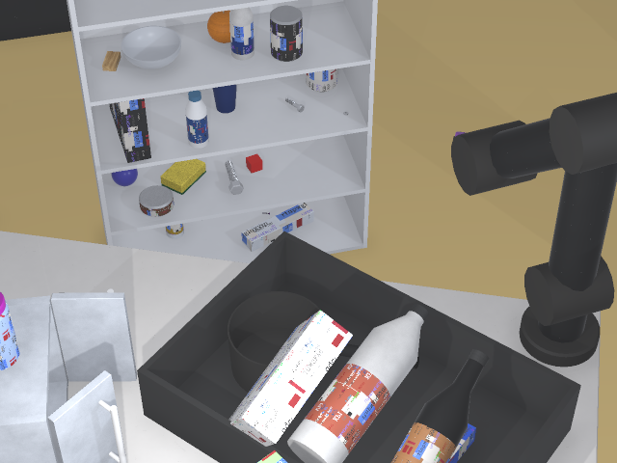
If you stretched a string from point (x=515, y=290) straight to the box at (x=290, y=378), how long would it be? 1.45m
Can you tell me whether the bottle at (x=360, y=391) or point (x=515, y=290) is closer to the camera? Closer: the bottle at (x=360, y=391)
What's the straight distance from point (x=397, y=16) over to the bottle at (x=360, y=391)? Around 2.35m.
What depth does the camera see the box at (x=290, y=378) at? 1.91m from the camera.
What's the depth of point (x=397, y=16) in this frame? 4.09m from the camera.
